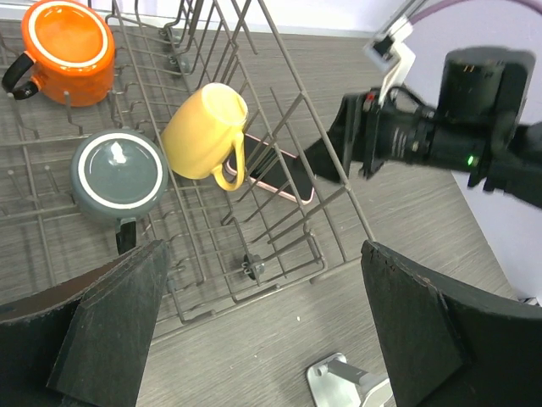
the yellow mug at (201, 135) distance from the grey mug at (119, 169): 94 mm
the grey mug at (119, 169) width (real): 89 mm
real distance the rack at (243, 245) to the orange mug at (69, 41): 302 mm
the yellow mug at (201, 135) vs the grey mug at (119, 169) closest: the grey mug
